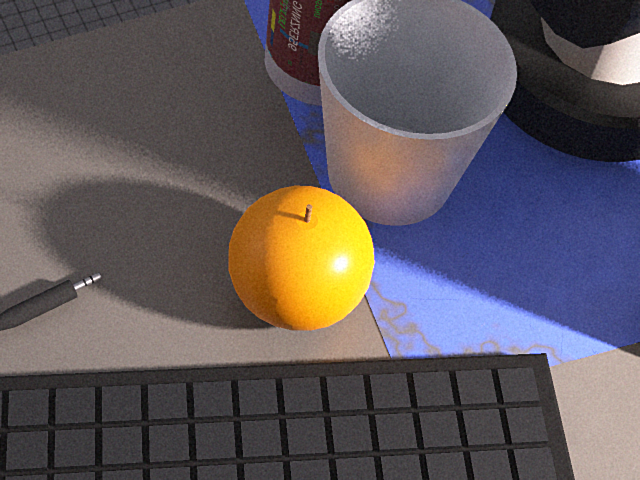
Question: Is the cup @ 412,91 less than 30 centimetres out from the lens? Reply YES or NO.
Answer: NO.

Question: distance camera the spot at 549,377
Answer: 54 centimetres.

Question: Estimate the distance from the camera to the plug @ 43,302.
Answer: 55 centimetres.

Question: In this picture, how far from the camera is the spot at 580,379?
Answer: 56 centimetres.

Question: At what distance from the camera does the spot at 483,218 appear?
Answer: 61 centimetres.

